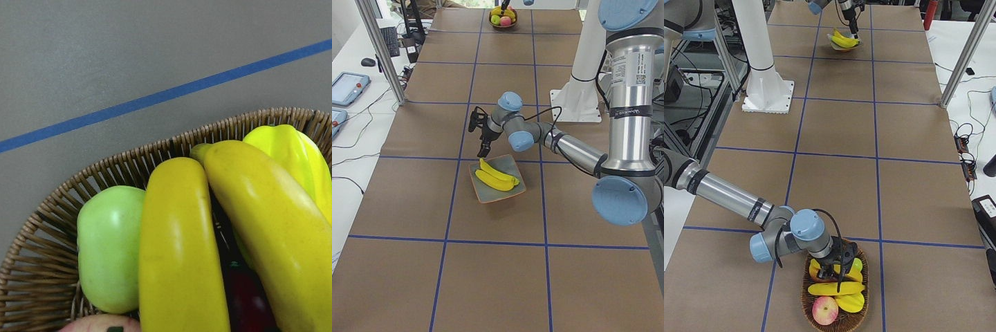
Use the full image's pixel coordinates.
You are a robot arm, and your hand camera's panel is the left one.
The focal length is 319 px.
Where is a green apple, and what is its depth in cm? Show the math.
Position in the image: (110, 242)
Edges: (105, 311), (111, 187)
Size in the image = √((111 − 105)² + (311 − 187)²) = 124 px
Physical size ≈ 7.2 cm
Depth = focal length × physical size ÷ size in the image = 319 × 7.2 ÷ 124 = 18.5 cm
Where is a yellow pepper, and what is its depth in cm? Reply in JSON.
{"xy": [296, 159], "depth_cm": 19.3}
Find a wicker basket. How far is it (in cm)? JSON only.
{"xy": [47, 229], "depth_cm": 22.1}
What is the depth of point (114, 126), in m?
0.27
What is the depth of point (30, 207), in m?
0.26
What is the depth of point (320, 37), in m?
0.30
